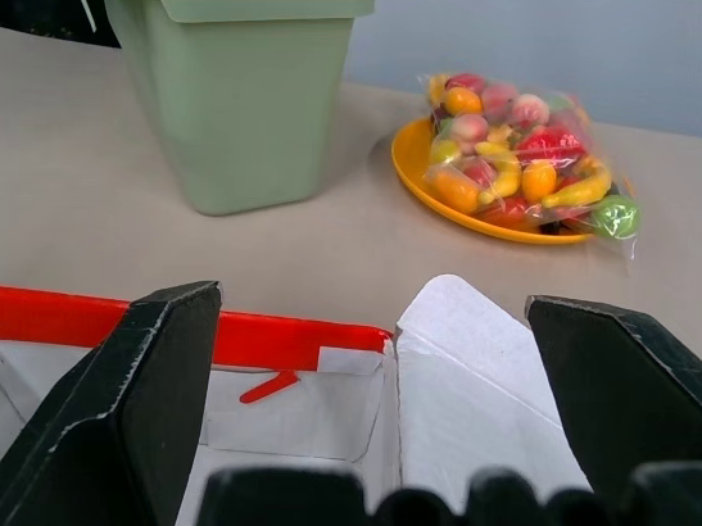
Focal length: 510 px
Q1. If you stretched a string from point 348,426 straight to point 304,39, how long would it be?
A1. 210 mm

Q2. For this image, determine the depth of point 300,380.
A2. 177 mm

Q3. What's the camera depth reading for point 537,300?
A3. 102 mm

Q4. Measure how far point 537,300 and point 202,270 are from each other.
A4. 241 mm

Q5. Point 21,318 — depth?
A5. 161 mm

